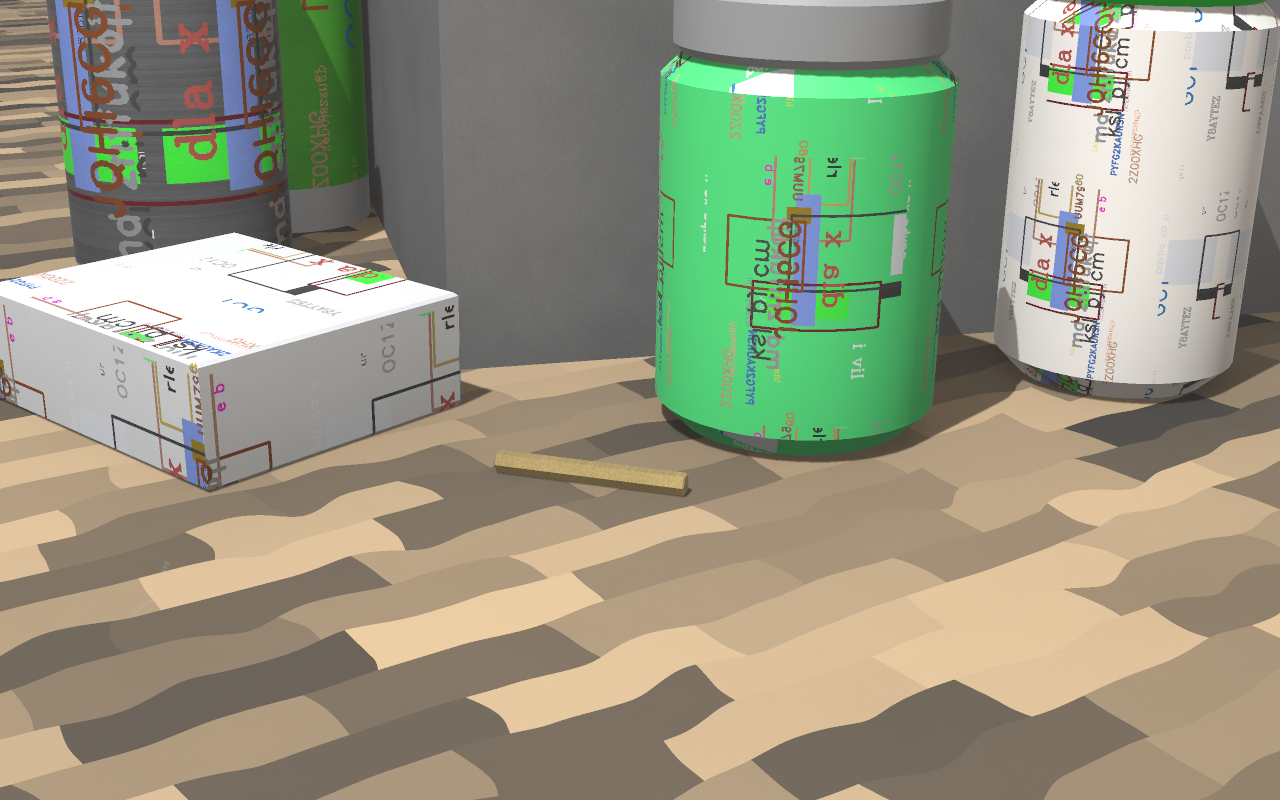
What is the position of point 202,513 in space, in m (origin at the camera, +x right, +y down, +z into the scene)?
(-0.089, 0.023, 0.319)

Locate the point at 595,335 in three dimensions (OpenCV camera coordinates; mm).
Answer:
(-12, -17, 413)

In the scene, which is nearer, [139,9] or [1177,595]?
[1177,595]

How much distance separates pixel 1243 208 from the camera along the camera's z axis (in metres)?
0.378

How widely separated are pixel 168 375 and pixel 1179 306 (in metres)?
0.234

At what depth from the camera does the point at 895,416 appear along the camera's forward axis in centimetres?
35.1

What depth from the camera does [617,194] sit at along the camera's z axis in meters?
0.401

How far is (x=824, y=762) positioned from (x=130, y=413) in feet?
0.593

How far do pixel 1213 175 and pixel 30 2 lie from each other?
106.8 cm

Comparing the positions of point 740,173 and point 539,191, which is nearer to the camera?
point 740,173

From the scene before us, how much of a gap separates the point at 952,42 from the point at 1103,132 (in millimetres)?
59

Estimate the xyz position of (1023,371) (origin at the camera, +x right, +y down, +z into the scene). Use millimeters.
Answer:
(99, -7, 407)

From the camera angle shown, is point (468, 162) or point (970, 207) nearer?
point (468, 162)

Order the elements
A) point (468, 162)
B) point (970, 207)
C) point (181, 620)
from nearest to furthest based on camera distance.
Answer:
1. point (181, 620)
2. point (468, 162)
3. point (970, 207)

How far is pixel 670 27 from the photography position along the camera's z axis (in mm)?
390

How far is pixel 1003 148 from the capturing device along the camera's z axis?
0.425m

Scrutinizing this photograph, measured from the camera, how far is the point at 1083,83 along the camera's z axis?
368 mm

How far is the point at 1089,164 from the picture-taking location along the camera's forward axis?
372 mm

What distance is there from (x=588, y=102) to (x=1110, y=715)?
207 millimetres

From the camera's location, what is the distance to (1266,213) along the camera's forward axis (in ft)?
1.487

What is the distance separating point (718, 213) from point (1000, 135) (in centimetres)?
12.3

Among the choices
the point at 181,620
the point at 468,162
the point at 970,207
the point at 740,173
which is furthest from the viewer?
the point at 970,207

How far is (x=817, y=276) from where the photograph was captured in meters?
0.333
